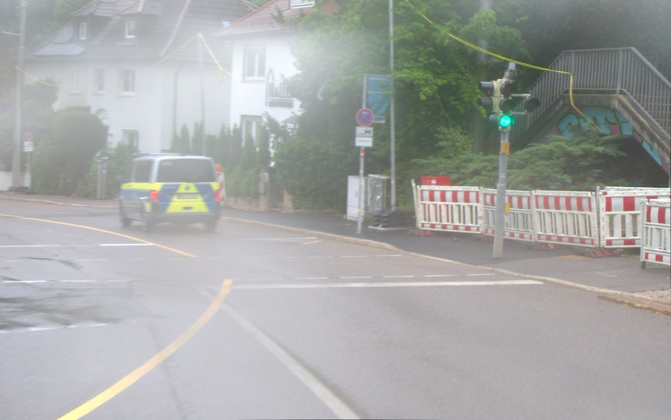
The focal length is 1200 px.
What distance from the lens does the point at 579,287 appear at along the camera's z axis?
17.0 metres

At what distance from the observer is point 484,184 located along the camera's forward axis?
26685 mm

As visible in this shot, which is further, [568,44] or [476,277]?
[568,44]

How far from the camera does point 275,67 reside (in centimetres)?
4537

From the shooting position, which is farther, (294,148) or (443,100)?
(294,148)

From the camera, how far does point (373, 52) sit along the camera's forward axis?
1136 inches

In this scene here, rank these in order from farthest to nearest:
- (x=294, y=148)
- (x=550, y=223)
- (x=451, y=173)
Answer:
(x=294, y=148) → (x=451, y=173) → (x=550, y=223)

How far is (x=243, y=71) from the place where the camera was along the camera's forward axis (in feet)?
157

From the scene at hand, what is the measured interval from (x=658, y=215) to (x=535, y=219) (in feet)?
16.4

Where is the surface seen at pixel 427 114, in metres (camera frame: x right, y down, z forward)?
(2.33, -2.22, 29.52)

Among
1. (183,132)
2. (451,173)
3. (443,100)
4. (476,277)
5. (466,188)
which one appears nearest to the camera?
(476,277)

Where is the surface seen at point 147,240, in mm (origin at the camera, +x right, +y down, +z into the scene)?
(-4179, 780, 26889)

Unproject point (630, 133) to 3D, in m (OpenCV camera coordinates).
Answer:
(6.55, -1.58, 26.38)

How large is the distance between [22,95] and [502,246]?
4198cm

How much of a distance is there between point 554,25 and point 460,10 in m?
2.86

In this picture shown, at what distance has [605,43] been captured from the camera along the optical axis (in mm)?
30744

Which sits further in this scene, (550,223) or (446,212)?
(446,212)

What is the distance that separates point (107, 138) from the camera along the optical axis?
53.0 meters

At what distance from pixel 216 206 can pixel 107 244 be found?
14.1ft

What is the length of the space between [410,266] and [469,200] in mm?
5547

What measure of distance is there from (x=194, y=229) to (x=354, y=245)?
213 inches

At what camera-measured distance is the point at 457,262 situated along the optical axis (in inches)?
840

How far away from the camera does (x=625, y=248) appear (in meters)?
21.0
